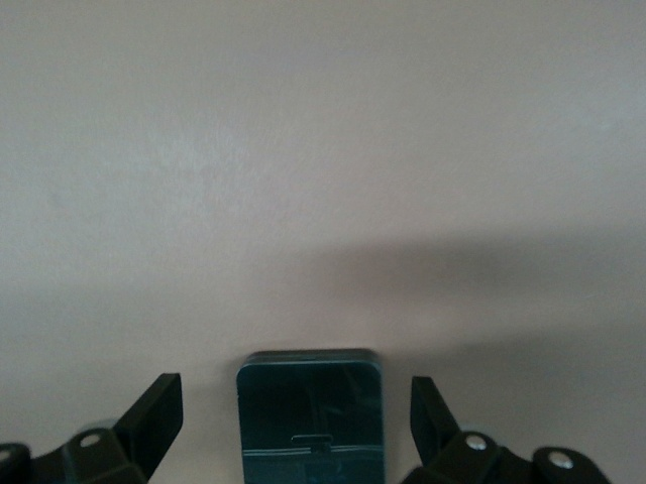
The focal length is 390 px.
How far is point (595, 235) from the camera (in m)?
0.19
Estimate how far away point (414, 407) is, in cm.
14.1
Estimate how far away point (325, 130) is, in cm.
19.6
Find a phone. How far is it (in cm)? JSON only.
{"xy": [310, 410], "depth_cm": 18.9}
